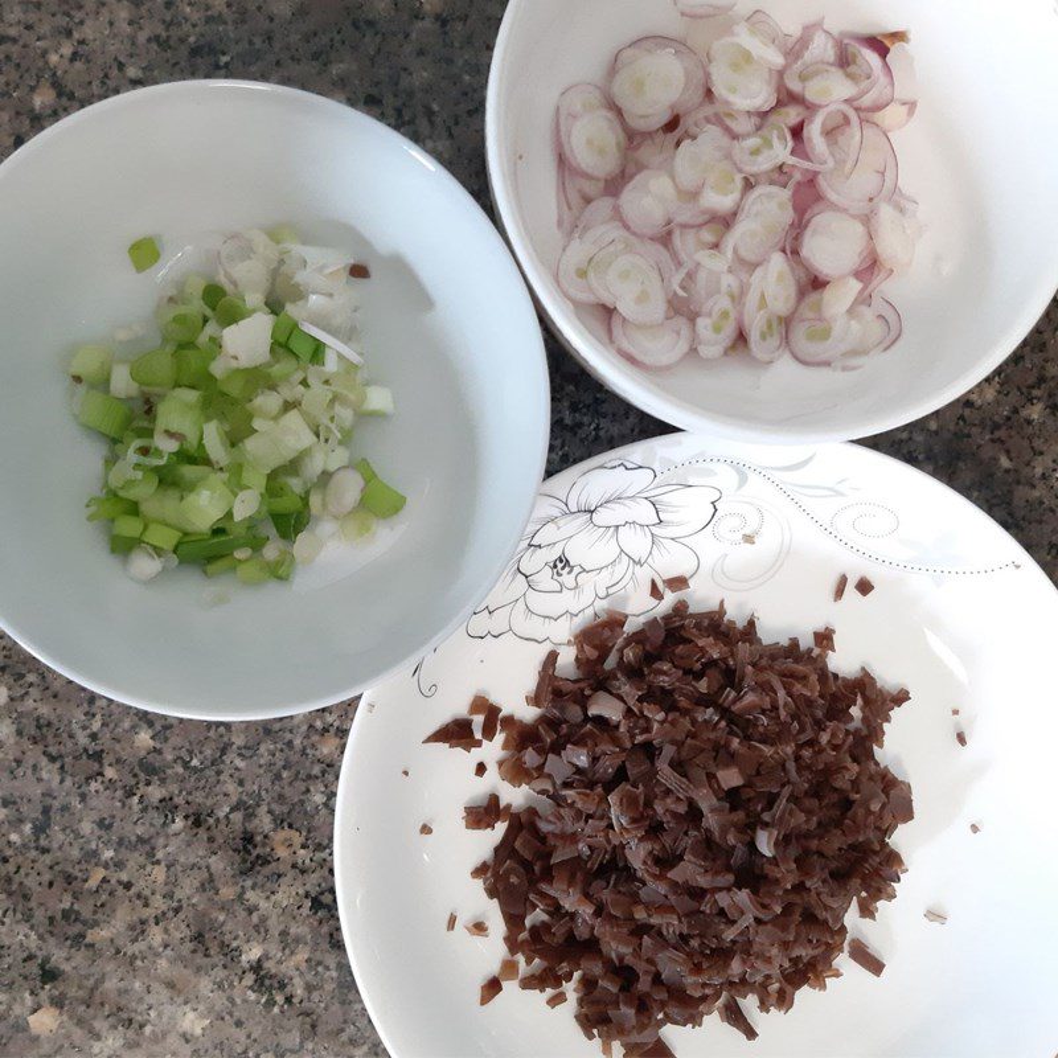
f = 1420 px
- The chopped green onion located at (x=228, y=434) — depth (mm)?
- 308 mm
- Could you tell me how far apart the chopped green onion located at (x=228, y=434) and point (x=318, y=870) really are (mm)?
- 109 mm
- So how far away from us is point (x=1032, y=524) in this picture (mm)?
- 344 mm
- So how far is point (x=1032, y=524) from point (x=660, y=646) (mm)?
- 97 mm
